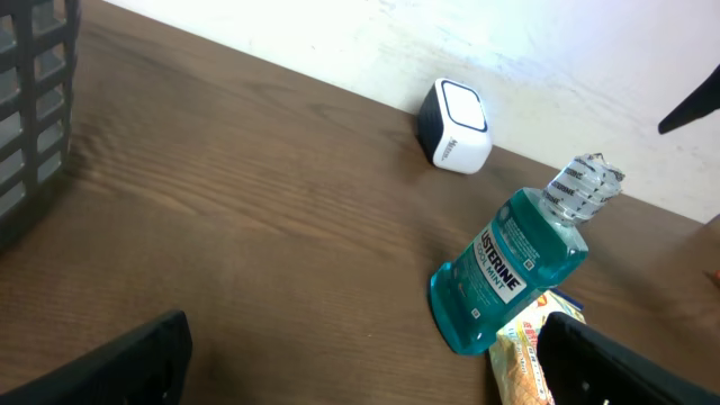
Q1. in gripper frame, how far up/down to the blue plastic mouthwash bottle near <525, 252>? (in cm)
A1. 6cm down

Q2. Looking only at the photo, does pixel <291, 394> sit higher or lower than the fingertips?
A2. lower

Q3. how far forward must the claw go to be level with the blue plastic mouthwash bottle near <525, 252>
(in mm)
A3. 133mm

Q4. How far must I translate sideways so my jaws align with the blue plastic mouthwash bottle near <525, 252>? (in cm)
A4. 11cm to the right

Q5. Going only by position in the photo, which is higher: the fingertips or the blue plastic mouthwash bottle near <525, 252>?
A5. the blue plastic mouthwash bottle near <525, 252>

